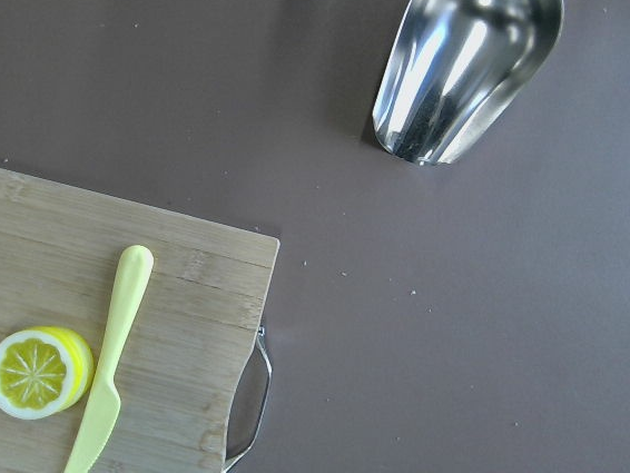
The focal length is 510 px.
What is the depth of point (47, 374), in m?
0.333
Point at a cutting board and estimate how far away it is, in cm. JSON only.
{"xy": [20, 250], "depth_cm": 35.1}
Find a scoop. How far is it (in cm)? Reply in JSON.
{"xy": [480, 28], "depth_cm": 34.4}
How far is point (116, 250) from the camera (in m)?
0.352
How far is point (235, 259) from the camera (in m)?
0.353
